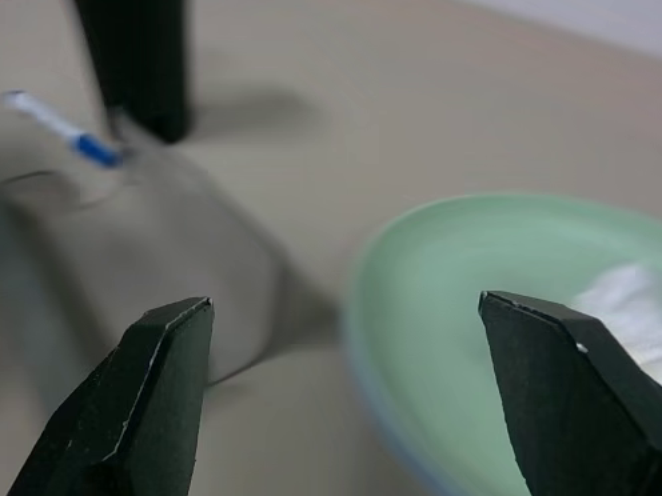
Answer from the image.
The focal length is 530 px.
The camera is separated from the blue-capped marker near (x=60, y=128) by 32.6 cm.
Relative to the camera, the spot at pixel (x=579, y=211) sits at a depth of 28.0 cm.
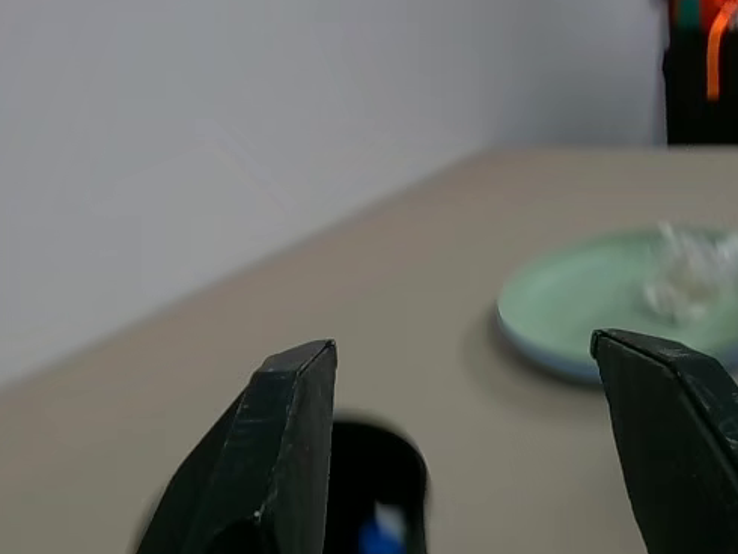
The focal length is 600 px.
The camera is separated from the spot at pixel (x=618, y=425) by 9.5 cm.
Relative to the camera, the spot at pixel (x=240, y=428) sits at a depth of 7.1 cm.
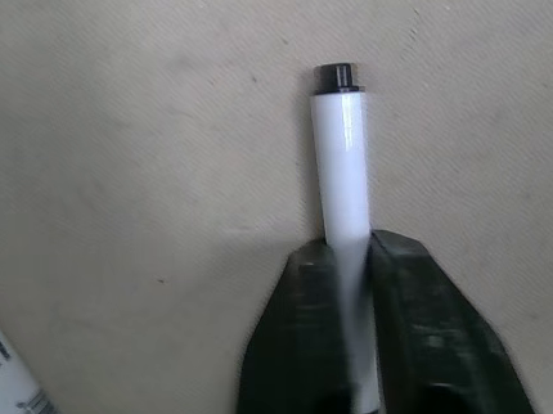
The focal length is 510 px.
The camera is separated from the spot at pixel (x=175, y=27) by 10.0 cm.
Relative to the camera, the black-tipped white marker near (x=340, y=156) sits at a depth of 9.2 cm.
